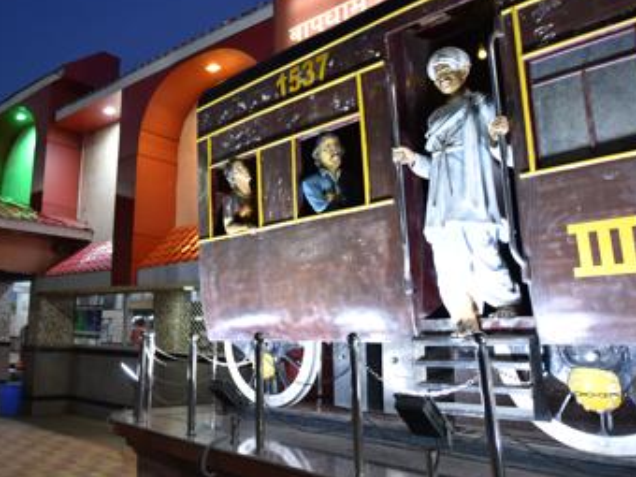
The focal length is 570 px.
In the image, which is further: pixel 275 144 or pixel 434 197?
pixel 275 144

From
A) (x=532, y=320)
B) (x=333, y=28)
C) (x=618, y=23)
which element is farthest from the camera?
(x=333, y=28)

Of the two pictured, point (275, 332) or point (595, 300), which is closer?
point (595, 300)

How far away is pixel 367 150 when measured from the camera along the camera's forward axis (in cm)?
415

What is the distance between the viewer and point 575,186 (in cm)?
314

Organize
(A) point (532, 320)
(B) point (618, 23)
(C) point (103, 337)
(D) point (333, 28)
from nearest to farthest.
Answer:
(B) point (618, 23) → (A) point (532, 320) → (D) point (333, 28) → (C) point (103, 337)

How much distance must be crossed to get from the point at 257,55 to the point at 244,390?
5090 millimetres

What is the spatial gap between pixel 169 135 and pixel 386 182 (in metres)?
7.74

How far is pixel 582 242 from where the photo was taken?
3.14m

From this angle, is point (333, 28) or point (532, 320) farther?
point (333, 28)

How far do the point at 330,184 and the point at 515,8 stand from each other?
1.75m

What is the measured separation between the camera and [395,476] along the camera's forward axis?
3.34 m

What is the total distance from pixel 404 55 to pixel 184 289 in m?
6.29

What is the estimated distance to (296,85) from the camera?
15.2ft

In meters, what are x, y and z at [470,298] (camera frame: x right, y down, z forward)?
(0.96, 0.38, 3.80)

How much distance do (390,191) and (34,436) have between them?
8.53 metres

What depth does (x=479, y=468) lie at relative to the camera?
3.55 meters

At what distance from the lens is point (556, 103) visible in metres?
3.23

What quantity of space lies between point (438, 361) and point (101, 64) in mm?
12420

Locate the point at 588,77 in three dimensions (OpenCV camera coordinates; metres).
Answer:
(1.38, -0.83, 3.16)

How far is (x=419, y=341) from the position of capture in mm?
4013

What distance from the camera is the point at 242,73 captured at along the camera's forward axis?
5.13 m

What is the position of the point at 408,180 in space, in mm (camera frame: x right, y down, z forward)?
(624, -412, 4154)
